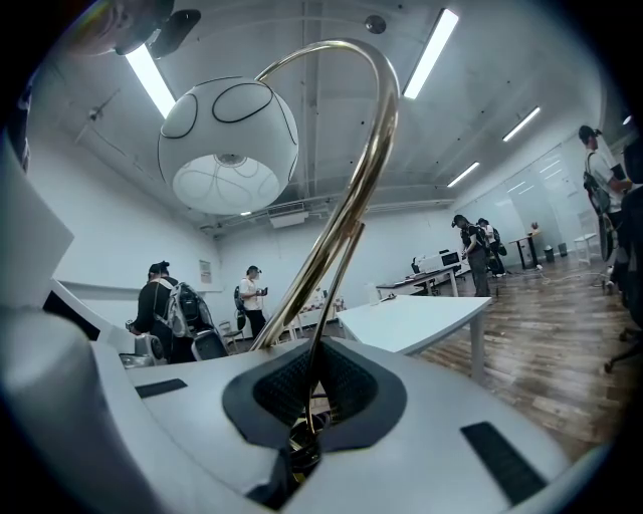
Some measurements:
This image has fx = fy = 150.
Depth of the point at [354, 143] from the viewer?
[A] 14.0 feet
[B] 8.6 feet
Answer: B
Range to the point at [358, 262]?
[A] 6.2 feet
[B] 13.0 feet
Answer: B
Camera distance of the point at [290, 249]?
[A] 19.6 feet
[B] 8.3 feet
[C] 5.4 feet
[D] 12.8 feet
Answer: D
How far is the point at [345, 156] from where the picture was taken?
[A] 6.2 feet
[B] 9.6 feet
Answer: B
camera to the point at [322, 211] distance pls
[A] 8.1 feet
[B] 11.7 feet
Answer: B
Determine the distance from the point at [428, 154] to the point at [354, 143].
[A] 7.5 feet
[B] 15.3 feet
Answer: A
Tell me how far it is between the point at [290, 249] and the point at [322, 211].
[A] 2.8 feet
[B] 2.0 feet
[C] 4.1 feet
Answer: C
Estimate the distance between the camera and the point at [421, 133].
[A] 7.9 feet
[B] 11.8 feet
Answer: A
